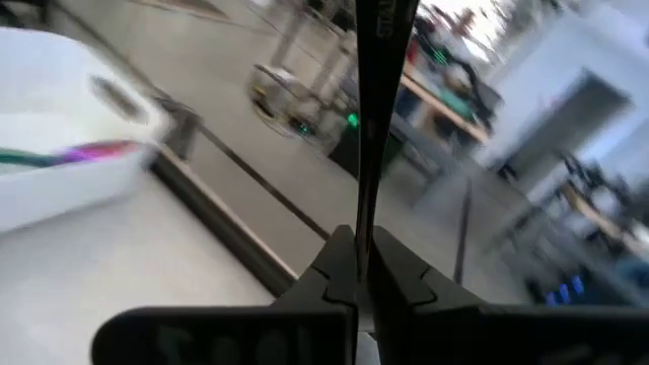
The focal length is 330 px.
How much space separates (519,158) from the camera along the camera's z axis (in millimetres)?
3471

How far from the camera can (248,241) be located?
0.32 m

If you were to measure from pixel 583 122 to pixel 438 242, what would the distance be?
2.29m

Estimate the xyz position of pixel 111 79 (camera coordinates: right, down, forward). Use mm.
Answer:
(-212, -103, 318)

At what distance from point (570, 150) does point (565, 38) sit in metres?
1.11

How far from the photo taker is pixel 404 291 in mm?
65

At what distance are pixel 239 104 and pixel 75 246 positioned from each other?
2.34 meters

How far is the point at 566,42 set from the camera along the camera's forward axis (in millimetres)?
3241

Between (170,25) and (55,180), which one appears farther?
(170,25)

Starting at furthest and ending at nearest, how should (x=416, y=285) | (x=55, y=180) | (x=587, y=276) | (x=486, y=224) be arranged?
(x=486, y=224), (x=587, y=276), (x=55, y=180), (x=416, y=285)

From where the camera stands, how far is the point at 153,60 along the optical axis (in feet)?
7.15

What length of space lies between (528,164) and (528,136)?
297mm

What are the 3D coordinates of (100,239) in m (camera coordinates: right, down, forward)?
(-0.184, 0.043, 0.264)

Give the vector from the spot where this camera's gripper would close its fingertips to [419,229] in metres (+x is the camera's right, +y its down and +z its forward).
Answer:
(0.612, 0.284, 2.192)

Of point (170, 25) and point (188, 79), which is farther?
point (170, 25)

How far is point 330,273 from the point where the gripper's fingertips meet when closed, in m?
0.04

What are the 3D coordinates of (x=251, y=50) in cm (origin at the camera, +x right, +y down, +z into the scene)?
(-78.3, -137.1, 332.7)

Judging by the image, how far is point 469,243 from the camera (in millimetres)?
2588

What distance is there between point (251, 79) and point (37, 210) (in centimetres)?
284.9

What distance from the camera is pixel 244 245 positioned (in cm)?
32.0

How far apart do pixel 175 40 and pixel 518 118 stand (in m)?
3.34

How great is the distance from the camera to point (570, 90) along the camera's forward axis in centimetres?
329.1

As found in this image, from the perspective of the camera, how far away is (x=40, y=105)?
304 millimetres

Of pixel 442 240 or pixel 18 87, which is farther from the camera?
pixel 442 240

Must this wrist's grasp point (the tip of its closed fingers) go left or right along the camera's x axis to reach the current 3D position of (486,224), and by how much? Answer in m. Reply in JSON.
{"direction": "right", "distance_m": 1.463}

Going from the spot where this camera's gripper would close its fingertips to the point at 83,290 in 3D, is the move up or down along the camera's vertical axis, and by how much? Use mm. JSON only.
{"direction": "down", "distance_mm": 53}

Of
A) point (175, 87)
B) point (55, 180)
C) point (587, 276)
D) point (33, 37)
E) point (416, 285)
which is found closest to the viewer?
point (416, 285)
